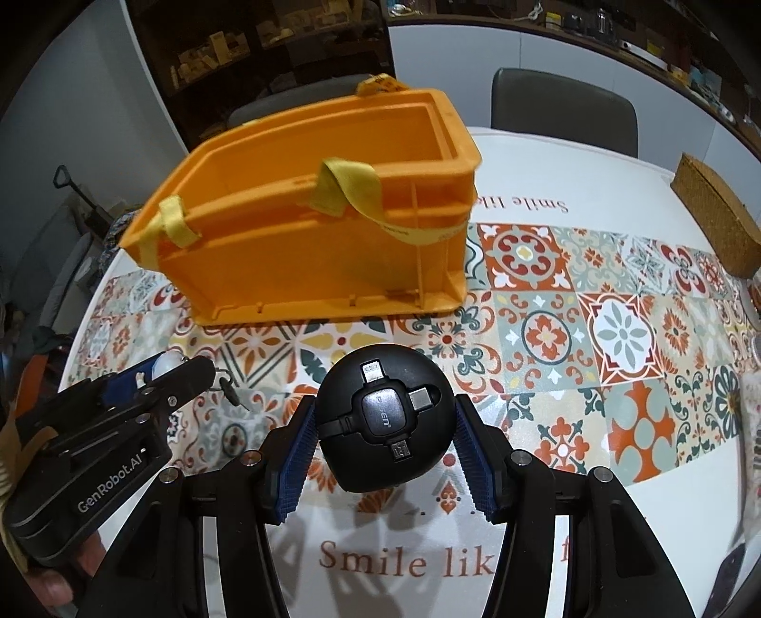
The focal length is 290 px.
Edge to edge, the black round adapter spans 51 mm.
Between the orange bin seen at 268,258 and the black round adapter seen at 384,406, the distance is 159 mm.
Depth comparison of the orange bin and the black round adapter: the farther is the orange bin.
